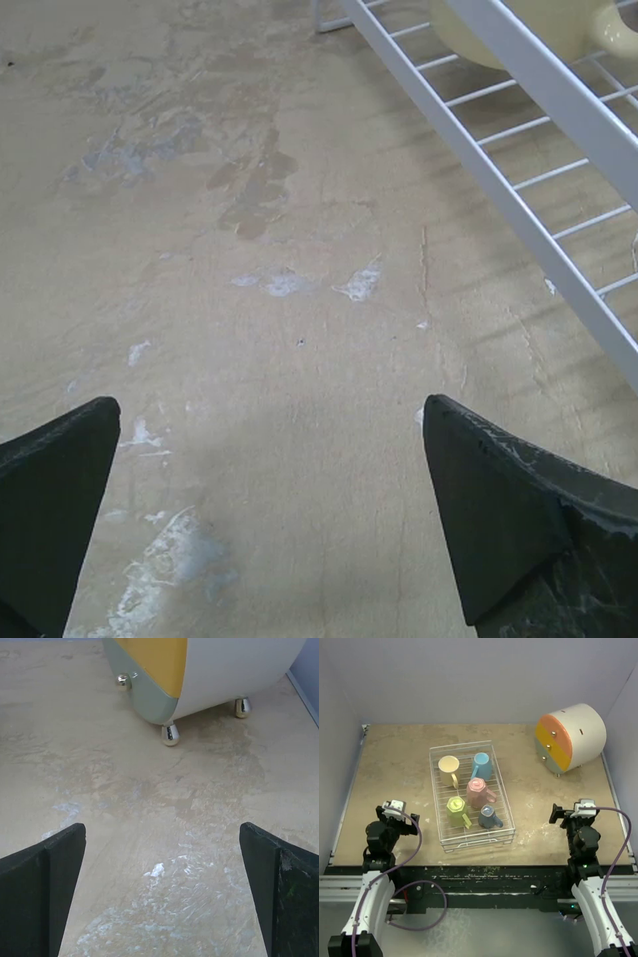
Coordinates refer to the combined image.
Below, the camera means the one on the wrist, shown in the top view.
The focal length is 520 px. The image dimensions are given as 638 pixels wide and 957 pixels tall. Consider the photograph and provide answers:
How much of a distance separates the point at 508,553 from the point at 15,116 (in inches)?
13.26

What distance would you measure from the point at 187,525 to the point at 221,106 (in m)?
0.226

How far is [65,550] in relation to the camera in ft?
0.363

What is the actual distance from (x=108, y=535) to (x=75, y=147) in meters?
0.209

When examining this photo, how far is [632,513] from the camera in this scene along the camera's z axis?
0.222 ft

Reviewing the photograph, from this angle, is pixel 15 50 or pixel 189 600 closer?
pixel 189 600

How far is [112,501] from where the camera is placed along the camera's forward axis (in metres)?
0.201

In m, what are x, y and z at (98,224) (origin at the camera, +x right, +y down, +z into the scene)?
(-0.113, -0.048, 0.261)

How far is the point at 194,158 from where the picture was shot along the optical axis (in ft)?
0.916

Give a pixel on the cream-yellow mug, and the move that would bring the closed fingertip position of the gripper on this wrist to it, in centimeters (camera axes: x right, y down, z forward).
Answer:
[567, 25], offset (12.0, -15.1, 7.6)

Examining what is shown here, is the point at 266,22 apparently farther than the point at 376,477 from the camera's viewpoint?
Yes

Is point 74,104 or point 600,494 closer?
point 600,494

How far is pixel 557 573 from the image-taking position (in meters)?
0.076

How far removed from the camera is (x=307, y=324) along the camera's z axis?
0.770ft

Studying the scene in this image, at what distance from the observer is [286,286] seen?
0.799 feet

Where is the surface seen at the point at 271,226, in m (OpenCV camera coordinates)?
(-0.024, -0.046, 0.259)

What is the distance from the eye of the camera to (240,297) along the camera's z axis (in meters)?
0.241
